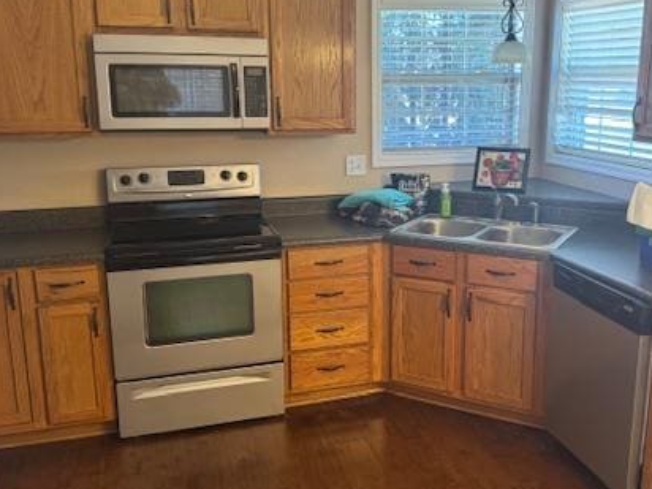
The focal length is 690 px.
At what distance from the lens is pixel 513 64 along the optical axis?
3948 mm

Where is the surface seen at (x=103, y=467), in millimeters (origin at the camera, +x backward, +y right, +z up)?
(-3040, -951, -958)

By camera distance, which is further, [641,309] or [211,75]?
[211,75]

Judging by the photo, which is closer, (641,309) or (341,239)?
(641,309)

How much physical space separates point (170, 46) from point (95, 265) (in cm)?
105

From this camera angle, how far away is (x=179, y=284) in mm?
3164

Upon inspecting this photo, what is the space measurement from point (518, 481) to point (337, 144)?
201 centimetres

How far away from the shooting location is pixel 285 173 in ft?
12.5

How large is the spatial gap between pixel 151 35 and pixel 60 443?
1913mm

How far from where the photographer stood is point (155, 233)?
339cm

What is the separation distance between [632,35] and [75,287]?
9.68ft

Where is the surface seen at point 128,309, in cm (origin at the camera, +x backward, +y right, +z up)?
(-311, -87, -29)

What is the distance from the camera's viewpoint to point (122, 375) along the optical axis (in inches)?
125

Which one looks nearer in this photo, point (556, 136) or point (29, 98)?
point (29, 98)

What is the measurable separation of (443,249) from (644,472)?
129 centimetres

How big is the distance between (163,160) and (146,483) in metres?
1.59

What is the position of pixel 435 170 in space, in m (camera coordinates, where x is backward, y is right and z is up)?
(-4.07, 0.66, 0.45)

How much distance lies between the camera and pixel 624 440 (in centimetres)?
252

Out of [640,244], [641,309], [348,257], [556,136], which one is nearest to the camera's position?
[641,309]

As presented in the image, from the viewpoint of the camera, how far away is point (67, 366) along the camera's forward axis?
3129 mm

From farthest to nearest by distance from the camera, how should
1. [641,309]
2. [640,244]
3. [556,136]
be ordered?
[556,136]
[640,244]
[641,309]

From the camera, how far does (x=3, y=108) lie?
315 cm

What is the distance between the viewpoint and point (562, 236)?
333 cm
